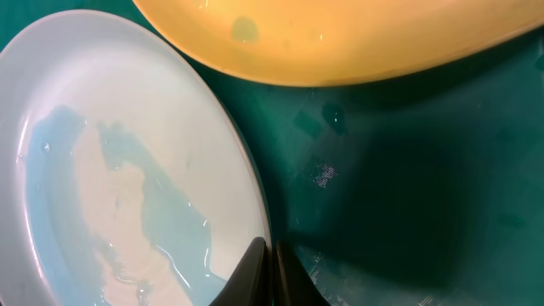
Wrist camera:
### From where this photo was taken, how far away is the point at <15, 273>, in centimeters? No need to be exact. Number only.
16

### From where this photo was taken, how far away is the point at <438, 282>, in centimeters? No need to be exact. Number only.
9

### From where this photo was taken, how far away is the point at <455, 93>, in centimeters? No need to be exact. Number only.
8

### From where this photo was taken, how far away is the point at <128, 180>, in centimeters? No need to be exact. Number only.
13

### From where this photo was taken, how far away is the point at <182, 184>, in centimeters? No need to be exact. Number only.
12

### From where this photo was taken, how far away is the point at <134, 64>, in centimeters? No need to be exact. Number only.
12

